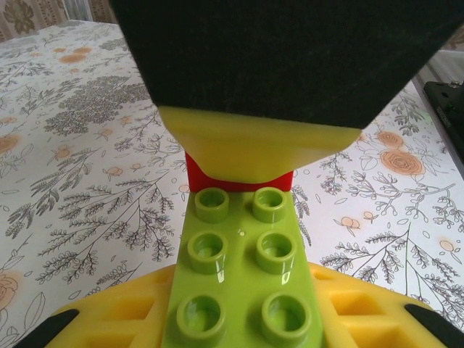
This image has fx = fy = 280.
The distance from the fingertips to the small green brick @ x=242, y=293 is 1.3 inches.
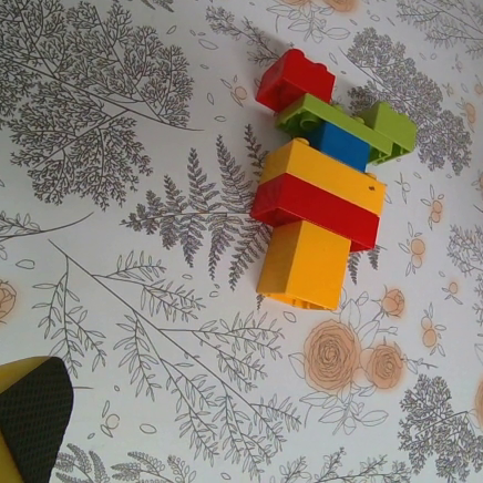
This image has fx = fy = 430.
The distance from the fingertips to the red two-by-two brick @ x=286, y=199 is 5.1 inches.
